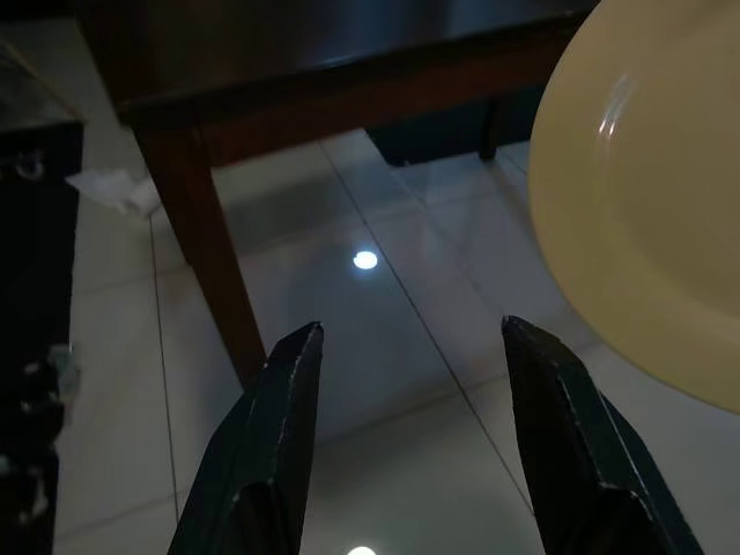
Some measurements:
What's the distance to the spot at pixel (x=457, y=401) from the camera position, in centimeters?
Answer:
I'd say 86.0 centimeters.
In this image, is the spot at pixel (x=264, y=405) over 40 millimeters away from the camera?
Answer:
Yes
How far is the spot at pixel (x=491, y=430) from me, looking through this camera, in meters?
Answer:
It's roughly 0.827 meters from the lens.
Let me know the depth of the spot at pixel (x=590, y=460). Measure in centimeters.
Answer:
Estimated at 6.9 centimeters.
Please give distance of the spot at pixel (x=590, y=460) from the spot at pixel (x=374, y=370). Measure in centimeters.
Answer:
Roughly 83.9 centimeters in a straight line.
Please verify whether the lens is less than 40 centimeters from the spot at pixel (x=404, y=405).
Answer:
No
